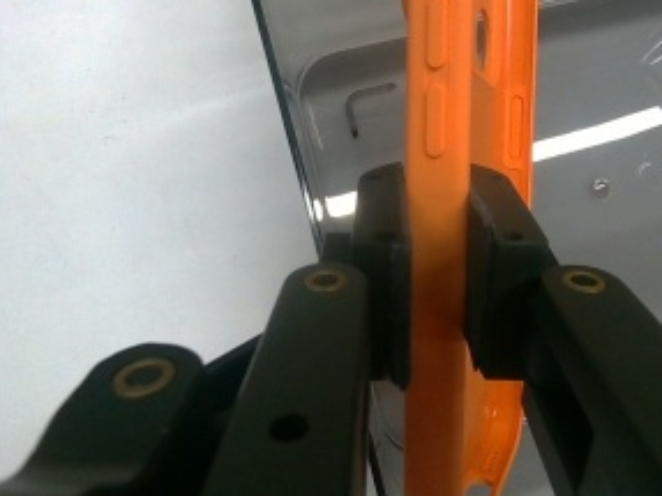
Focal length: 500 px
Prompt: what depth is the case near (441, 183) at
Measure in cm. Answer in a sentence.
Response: The case near (441, 183) sits 9cm from the camera.

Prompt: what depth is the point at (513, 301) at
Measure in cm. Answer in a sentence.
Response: The point at (513, 301) sits 8cm from the camera.

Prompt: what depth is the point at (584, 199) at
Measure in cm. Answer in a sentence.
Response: The point at (584, 199) sits 19cm from the camera.

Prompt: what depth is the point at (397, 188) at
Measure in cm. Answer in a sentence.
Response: The point at (397, 188) sits 10cm from the camera.

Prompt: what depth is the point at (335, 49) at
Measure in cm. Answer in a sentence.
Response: The point at (335, 49) sits 21cm from the camera.

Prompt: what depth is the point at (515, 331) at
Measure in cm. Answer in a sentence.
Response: The point at (515, 331) sits 8cm from the camera.

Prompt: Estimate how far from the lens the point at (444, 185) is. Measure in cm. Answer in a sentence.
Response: The estimated depth of the point at (444, 185) from the camera is 9cm.

